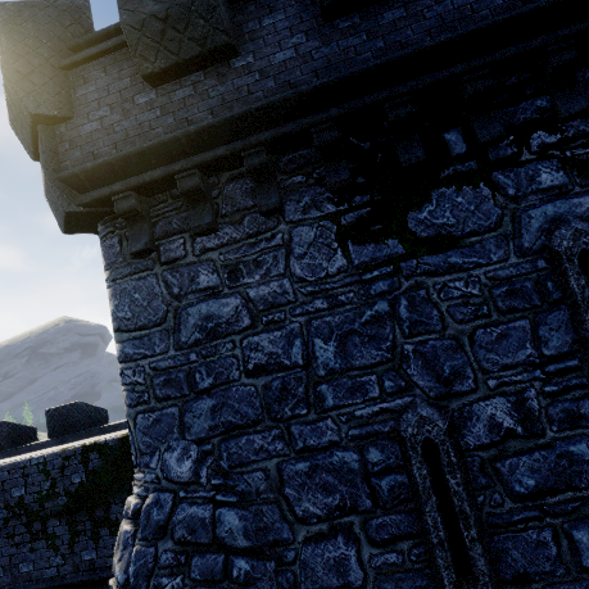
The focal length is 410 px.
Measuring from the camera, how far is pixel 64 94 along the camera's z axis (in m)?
6.19

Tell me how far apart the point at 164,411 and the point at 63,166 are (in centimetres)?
379

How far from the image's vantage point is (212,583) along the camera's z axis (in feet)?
17.1

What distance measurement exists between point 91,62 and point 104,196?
2.07 metres

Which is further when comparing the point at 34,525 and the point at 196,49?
the point at 34,525

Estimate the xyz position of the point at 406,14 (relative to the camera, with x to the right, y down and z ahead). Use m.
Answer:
(1.42, -3.55, 4.88)

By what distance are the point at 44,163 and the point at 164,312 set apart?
271 centimetres

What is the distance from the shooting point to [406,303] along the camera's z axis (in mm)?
5107

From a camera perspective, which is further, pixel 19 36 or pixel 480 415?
pixel 19 36

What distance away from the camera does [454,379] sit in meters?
4.88

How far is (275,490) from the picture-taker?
5418 mm

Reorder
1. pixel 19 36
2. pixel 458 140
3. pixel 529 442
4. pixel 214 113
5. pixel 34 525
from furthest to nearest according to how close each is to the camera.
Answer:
pixel 34 525 → pixel 19 36 → pixel 214 113 → pixel 458 140 → pixel 529 442

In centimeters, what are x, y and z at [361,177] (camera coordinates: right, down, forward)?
(92, -159, 539)

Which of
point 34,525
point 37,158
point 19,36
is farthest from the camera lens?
point 34,525

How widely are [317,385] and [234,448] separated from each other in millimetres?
1392

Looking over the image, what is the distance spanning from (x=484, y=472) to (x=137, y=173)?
5948 mm

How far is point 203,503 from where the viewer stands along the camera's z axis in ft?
18.0

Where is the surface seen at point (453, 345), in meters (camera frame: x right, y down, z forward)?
(1.96, 0.62, 4.91)

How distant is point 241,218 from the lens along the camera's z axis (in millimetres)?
5844

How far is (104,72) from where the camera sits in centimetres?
610

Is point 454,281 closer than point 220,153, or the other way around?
point 454,281

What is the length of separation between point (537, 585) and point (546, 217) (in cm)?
417

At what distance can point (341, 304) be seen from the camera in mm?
5344
